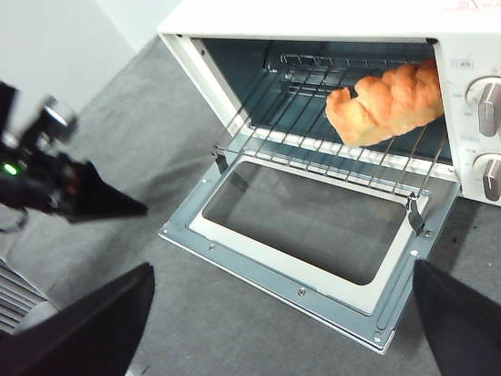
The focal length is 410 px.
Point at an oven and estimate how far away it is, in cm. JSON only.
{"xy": [322, 222], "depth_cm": 44.9}
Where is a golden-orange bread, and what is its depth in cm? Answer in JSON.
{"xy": [400, 101], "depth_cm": 33.2}
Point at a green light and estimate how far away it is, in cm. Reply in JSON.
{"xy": [9, 168], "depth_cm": 40.3}
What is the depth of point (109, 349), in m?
0.10
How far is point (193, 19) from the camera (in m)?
0.40
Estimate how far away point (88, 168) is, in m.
0.47
